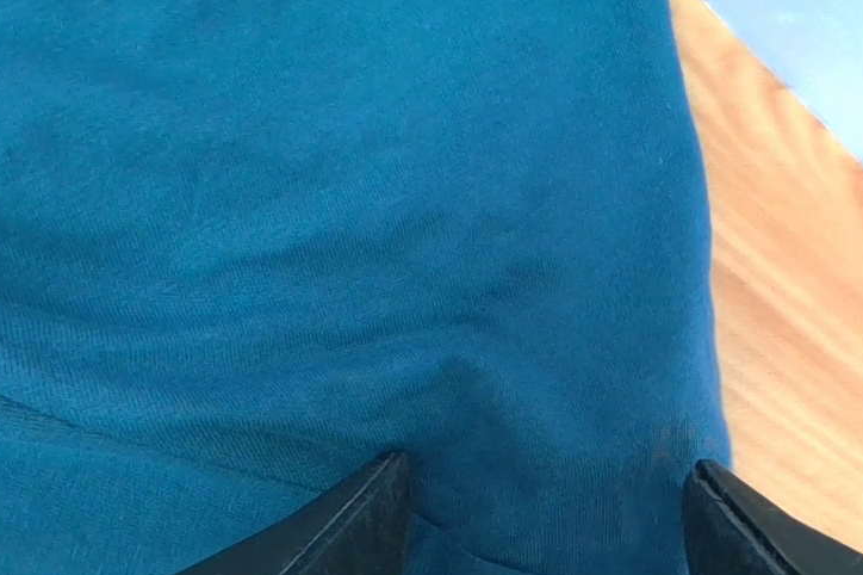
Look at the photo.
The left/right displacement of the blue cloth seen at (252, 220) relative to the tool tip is 53 mm left.
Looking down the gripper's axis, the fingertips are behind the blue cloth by 31 mm.
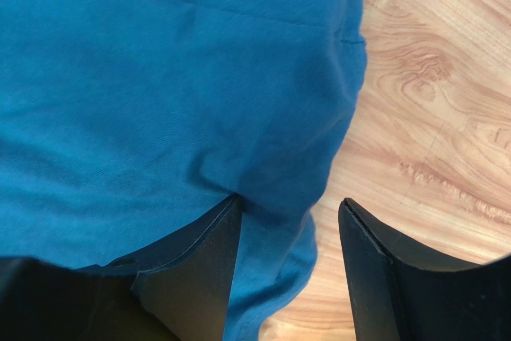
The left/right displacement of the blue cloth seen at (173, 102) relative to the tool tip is 54 mm left.
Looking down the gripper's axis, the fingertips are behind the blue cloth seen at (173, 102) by 33 mm.
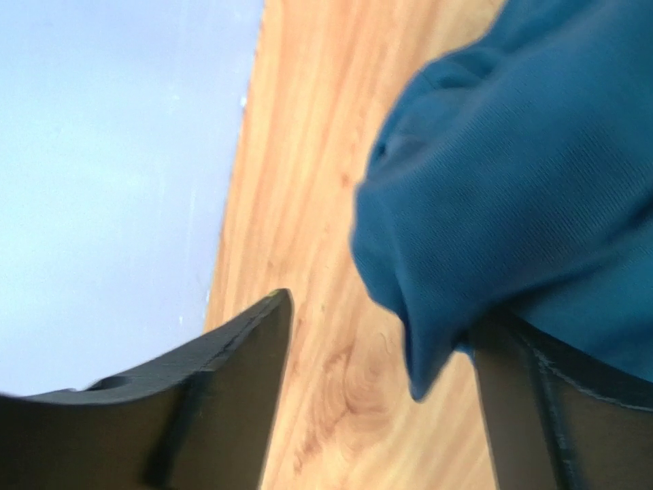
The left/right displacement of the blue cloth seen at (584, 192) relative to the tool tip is 57 mm right.
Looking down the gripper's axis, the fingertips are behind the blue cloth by 11 mm.
